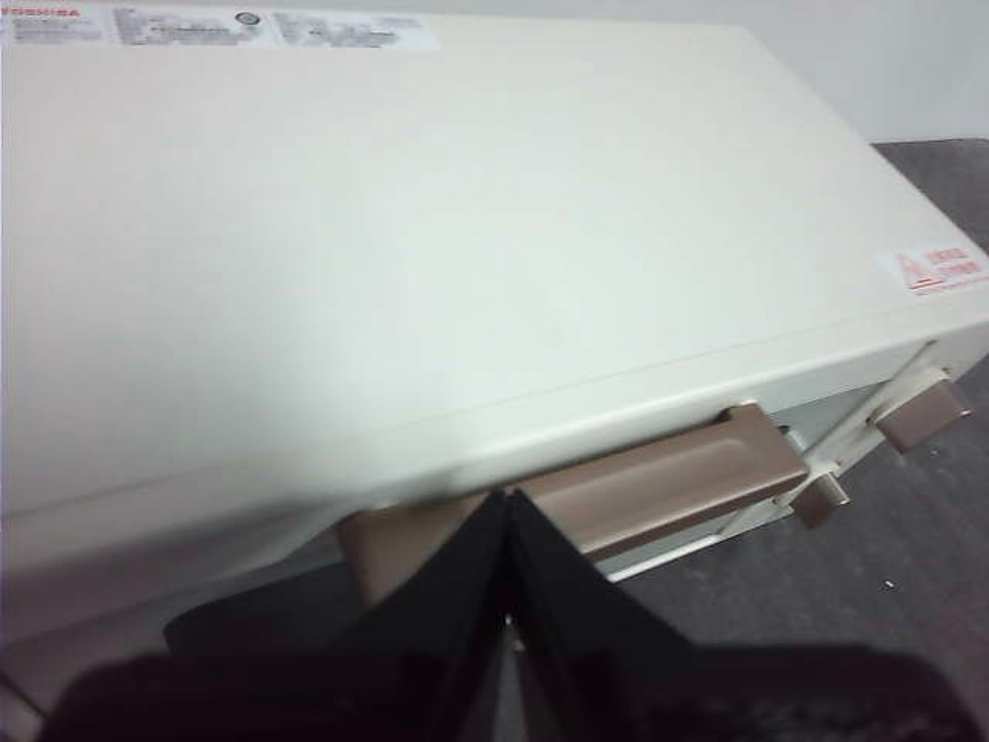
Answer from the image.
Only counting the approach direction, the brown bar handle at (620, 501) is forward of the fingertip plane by 2.1 in.
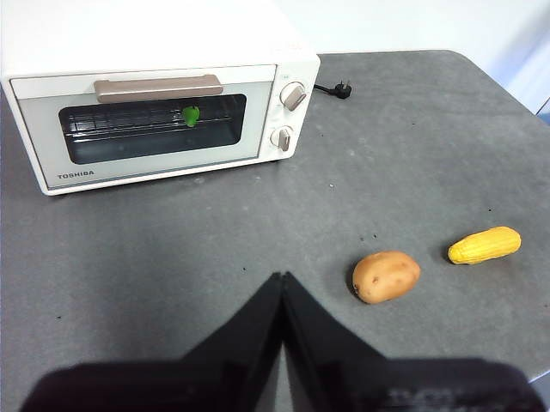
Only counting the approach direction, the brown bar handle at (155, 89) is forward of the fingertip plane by 12.9 in.
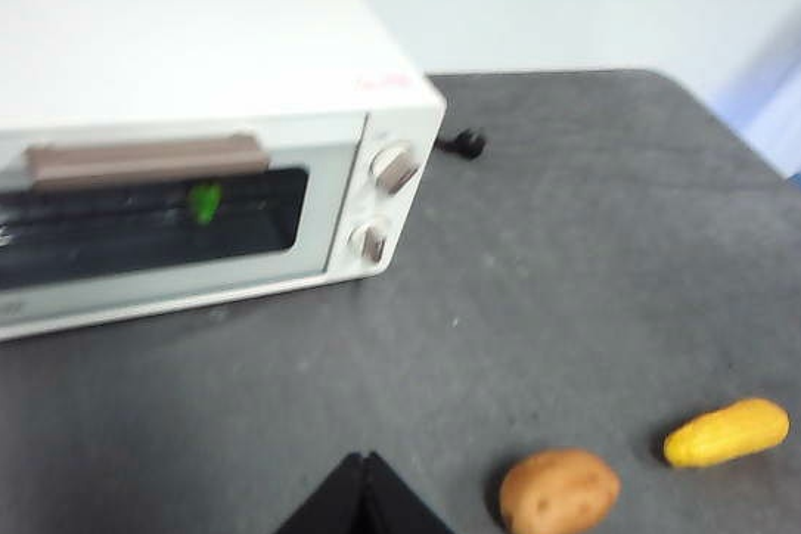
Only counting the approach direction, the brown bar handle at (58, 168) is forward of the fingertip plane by 10.5 in.
